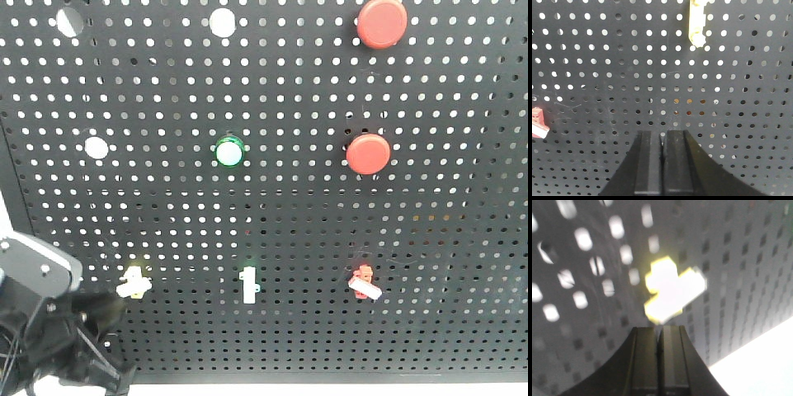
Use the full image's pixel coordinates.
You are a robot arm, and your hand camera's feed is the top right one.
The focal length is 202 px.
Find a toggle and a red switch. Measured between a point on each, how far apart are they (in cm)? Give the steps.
Toggle: pixel (697, 26), depth ≈ 19.9 cm
Red switch: pixel (538, 123), depth ≈ 25.5 cm
Difference in the image plane ≈ 21.5 cm
Depth difference = 25.5 - 19.9 = 5.6 cm
Straight-line distance = sqrt(difference in the image plane^2 + depth difference^2) = sqrt(21.5^2 + 5.6^2) = 22.2 cm
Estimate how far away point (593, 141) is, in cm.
28.1
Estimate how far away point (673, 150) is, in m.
0.09
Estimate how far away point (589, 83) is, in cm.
24.9
